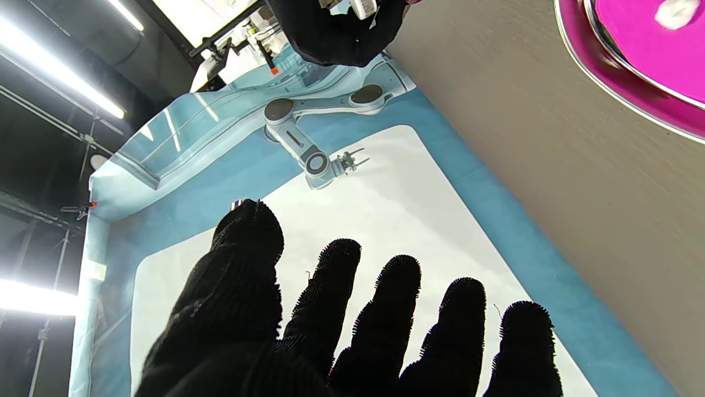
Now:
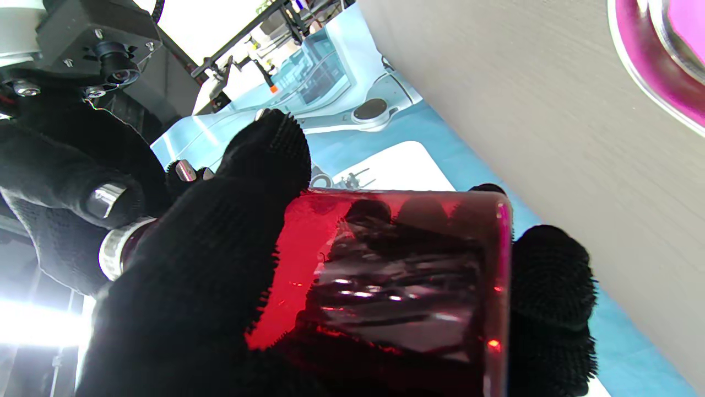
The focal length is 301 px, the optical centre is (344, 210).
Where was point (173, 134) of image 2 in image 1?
[174, 109]
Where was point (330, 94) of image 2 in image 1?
[329, 78]
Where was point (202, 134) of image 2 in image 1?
[203, 111]
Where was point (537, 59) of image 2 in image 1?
[510, 44]
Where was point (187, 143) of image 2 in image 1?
[188, 118]
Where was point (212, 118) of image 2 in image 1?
[214, 95]
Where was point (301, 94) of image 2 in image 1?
[301, 77]
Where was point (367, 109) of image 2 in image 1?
[364, 94]
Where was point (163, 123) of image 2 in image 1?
[155, 103]
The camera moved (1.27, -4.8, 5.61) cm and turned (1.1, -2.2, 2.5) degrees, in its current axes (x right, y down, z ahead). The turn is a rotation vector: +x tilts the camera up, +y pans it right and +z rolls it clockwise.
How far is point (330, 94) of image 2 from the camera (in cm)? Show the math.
Match in image 1: (329, 78)
Lens distortion: small
Corrected for the turn = (329, 78) rotated by (-1.1, 2.2, -2.5) degrees = (335, 86)
Disparity in y = 86 - 94 = -8 px, too small to triangulate
Estimated depth ≈ 90.1 cm
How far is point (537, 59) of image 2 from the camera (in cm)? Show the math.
Match in image 1: (510, 44)
Lens distortion: small
Corrected for the turn = (510, 44) rotated by (-1.1, 2.2, -2.5) degrees = (516, 41)
Disparity in x = 516 - 537 = -21 px
Pixels from centre = 516 - 344 = 172 px
Depth = (focal length * move right - pixels from centre * move ahead) / disparity = (301 * 1.27 - 172 * 5.61) / (-21) = (382.27 - 964.92) / (-21) = -582.65 / (-21) = 27.7 cm
